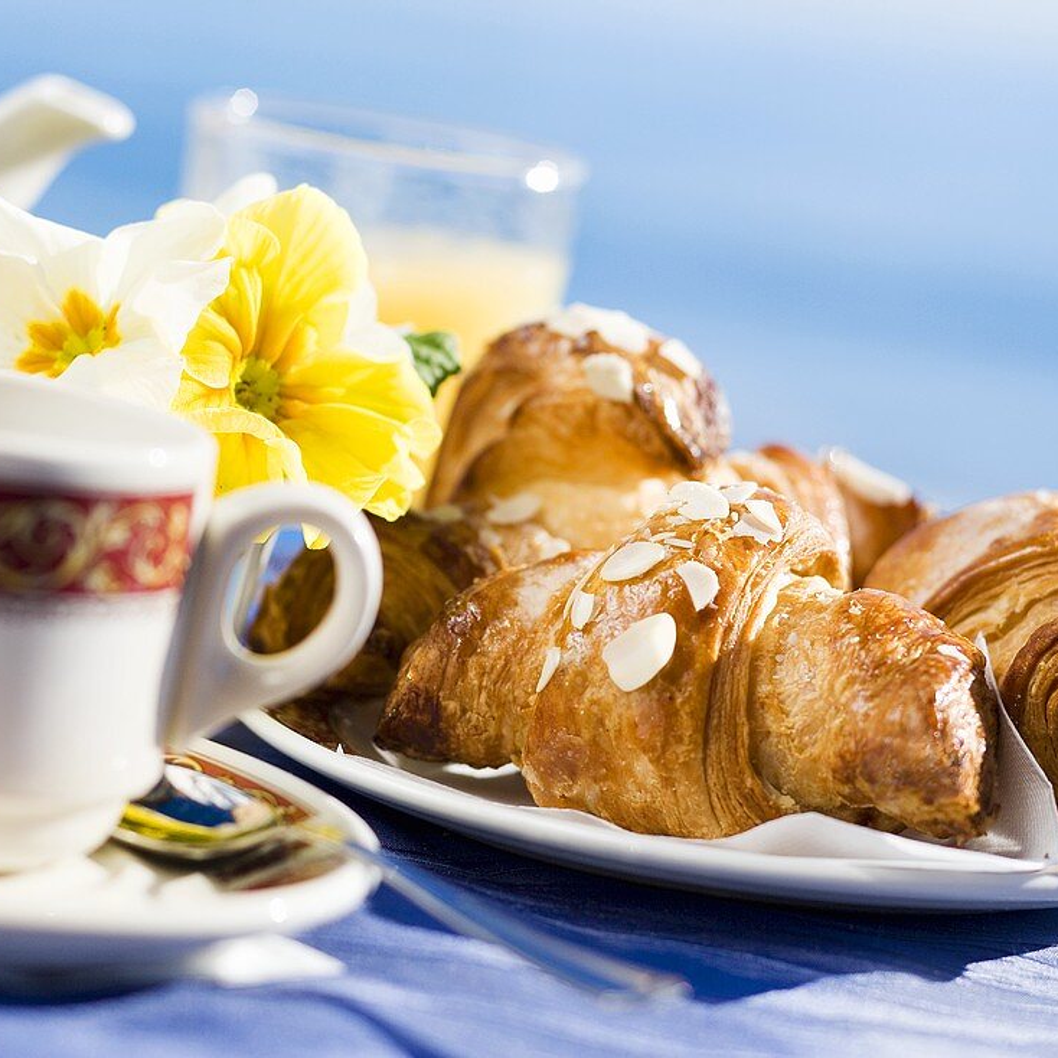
Could you estimate how far the almond flaked croissant at pixel (705, 682) is from the camera in inches? Just the number.
Answer: 20.1
Could you estimate how far the silver spoon is from the camera in inches? Just the number.
Answer: 17.7
The almond flaked croissant at pixel (705, 682) length in inches? Just the number.
Answer: 4.1
Let's figure out how wide the almond flaked croissant at pixel (705, 682) is. I need it in inches. Just the number.
Answer: 2.4
